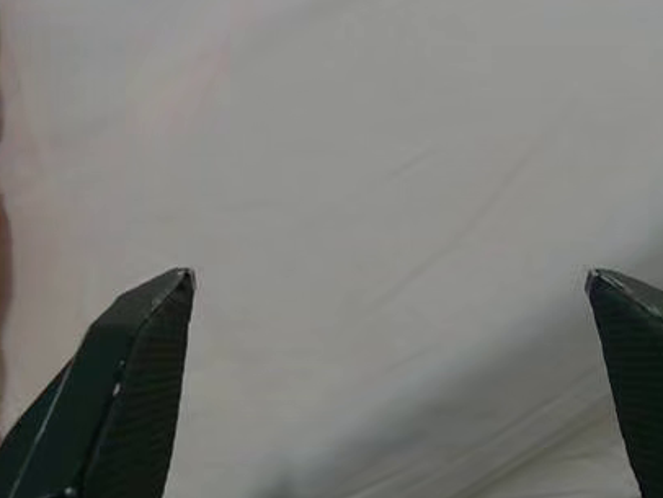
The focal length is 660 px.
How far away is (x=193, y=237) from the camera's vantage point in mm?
318

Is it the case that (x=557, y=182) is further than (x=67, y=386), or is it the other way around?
(x=557, y=182)

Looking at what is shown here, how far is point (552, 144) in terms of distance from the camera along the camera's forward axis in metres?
0.268

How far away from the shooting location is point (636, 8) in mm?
285

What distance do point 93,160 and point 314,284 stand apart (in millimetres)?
176

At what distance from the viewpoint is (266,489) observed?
252mm

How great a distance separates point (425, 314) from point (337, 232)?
5.6 cm

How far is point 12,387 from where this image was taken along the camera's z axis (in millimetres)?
309

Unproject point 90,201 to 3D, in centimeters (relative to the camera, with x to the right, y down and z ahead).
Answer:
(-13.1, -2.6, 36.0)

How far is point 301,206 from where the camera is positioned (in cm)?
30.2

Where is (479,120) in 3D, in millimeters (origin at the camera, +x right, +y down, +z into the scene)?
(65, -57, 288)

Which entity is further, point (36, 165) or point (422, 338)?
point (36, 165)

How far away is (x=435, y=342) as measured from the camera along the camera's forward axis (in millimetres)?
252

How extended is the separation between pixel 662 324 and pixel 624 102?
203 millimetres

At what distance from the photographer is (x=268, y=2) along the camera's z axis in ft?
1.295

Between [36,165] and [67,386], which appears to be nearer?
[67,386]

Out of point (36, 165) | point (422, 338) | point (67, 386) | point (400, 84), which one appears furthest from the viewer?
point (36, 165)

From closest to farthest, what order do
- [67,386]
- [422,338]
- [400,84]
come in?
[67,386], [422,338], [400,84]

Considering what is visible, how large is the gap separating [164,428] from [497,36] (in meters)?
0.270

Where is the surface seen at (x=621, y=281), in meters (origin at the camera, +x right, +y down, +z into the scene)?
(0.047, 0.005, 0.107)

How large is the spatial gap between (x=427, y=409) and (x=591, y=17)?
18.9 centimetres

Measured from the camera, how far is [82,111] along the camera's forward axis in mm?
407
